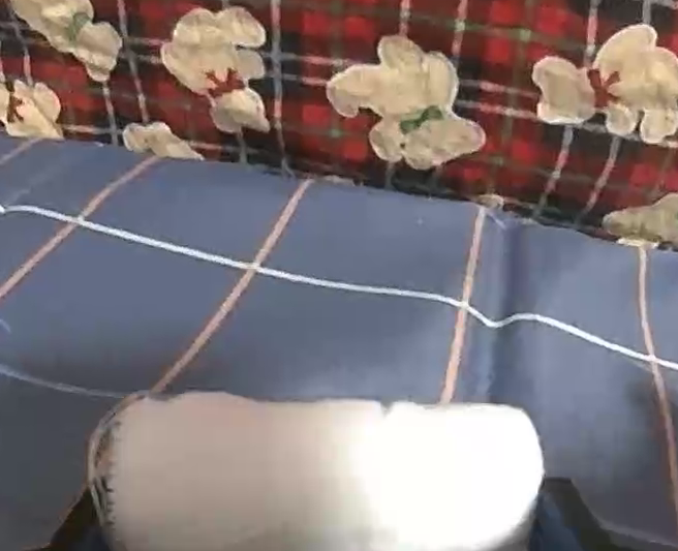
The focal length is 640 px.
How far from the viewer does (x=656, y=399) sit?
0.22 m

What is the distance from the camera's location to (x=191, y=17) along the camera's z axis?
29.0 cm

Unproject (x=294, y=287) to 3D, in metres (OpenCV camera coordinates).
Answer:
(-0.018, 0.005, 0.258)

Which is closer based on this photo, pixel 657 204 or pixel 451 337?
pixel 451 337

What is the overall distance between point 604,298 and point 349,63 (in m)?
0.16

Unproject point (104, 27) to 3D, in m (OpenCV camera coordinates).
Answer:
(-0.124, -0.135, 0.304)

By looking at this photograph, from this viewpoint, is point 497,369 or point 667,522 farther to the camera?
point 497,369

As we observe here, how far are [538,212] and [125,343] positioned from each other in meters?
0.22

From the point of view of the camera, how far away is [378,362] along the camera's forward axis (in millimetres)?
223

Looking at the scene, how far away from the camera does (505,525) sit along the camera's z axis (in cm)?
10.2

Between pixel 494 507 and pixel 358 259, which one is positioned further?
pixel 358 259

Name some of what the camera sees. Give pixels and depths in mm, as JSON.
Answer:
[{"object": "white cloth roll", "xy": [317, 491], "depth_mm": 101}]

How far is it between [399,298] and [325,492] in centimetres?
16.0

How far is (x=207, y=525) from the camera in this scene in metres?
0.10

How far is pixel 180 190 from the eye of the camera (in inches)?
12.37

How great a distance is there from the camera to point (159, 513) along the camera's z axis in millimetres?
96

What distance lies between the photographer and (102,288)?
0.797ft

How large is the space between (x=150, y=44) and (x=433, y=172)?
6.40 inches
